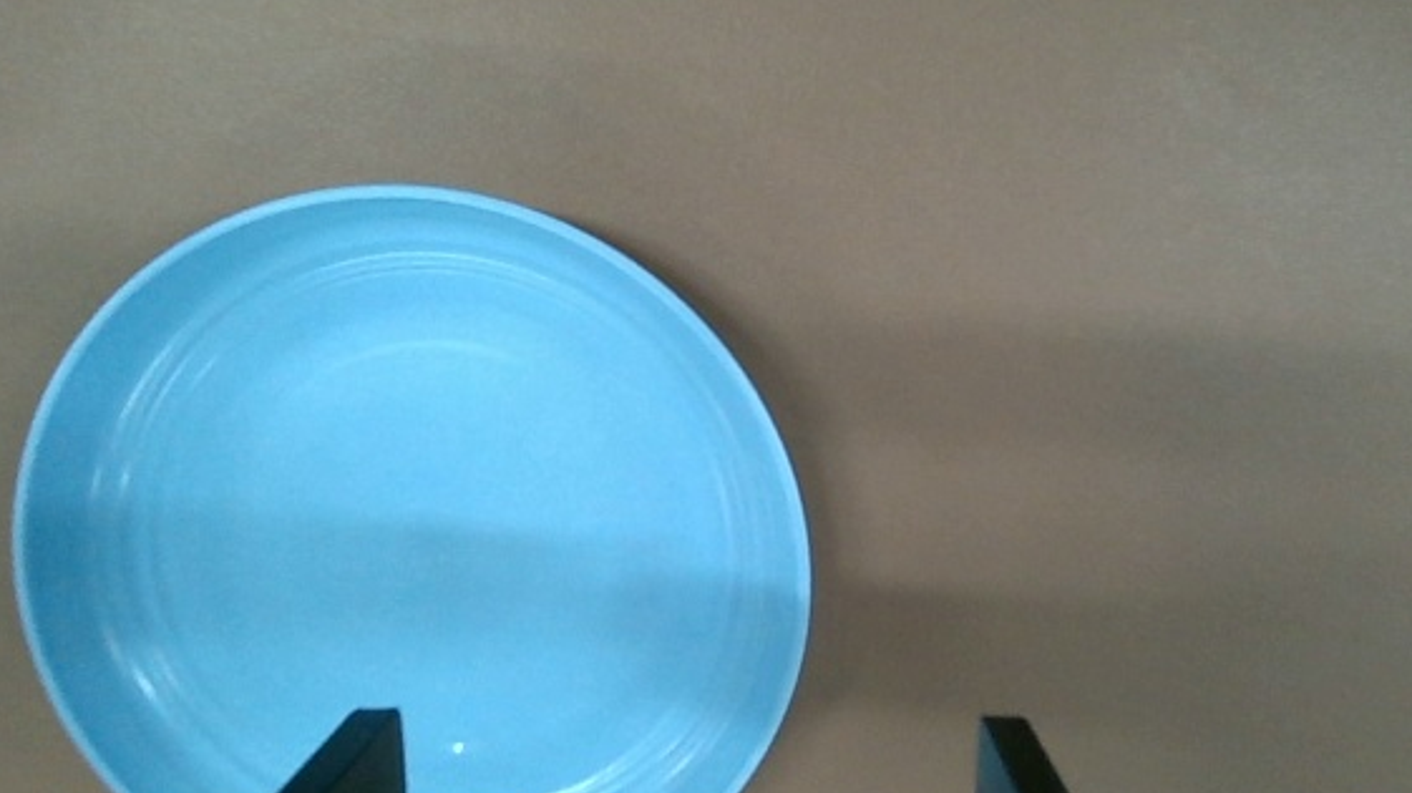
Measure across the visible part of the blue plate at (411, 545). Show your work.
True size ≈ 19.8 cm
Edge pixels: (49, 387), (783, 719)
Size in the image = sqrt((783 - 49)^2 + (719 - 387)^2) = 806 px
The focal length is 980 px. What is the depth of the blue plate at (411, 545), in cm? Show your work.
Distance from the camera = focal length * true size / size in the image = 980 * 19.8 / 806 = 24.1 cm
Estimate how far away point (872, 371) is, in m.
0.261
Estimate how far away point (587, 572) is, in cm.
26.3
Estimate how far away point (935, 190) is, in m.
0.253
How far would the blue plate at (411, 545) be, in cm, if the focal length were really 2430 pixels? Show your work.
Distance from the camera = focal length * true size / size in the image = 2430 * 19.8 / 806 = 59.7 cm
